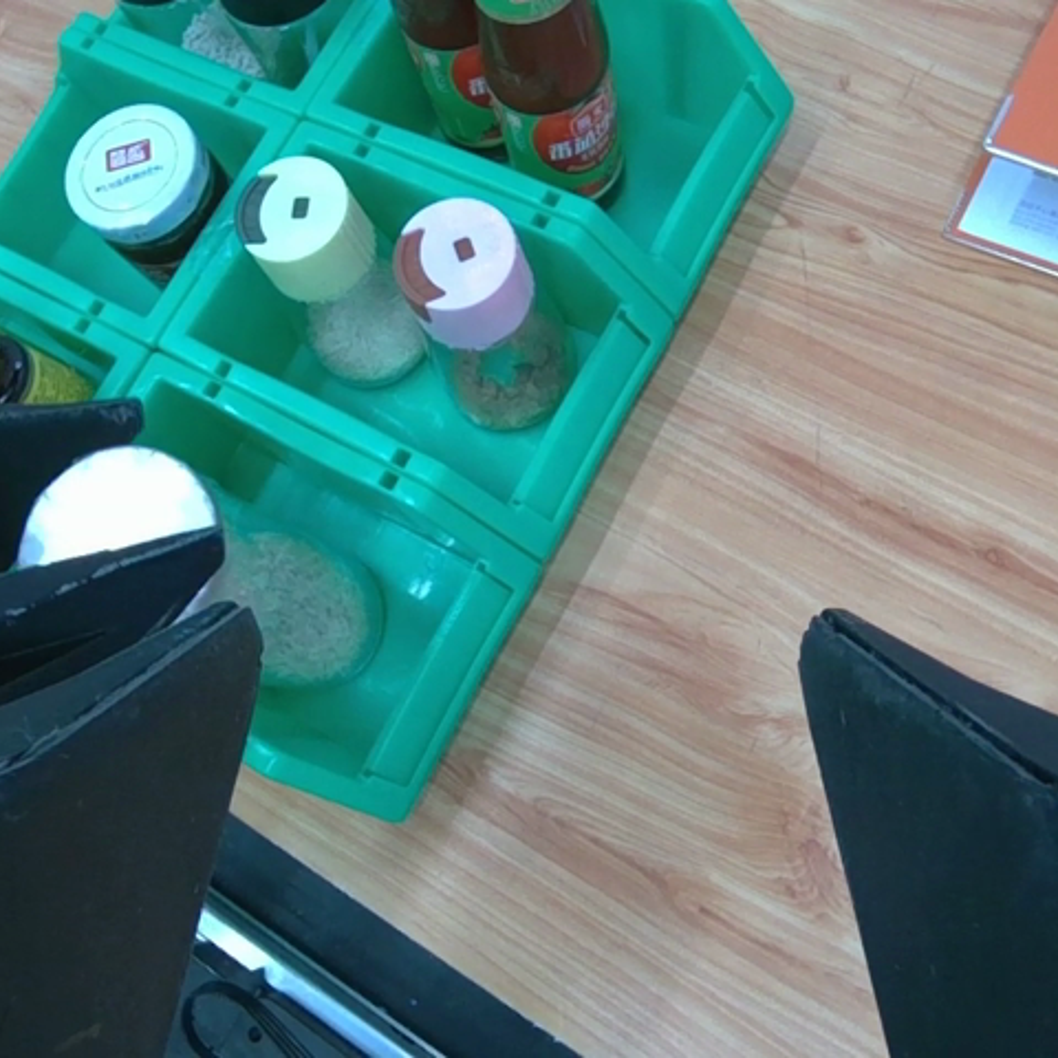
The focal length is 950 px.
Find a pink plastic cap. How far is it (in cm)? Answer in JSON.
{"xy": [461, 270], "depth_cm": 34.6}
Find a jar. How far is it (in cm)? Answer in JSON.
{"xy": [144, 181], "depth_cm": 39.6}
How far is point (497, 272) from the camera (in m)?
0.343
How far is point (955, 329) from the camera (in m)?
0.419
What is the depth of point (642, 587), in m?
0.415
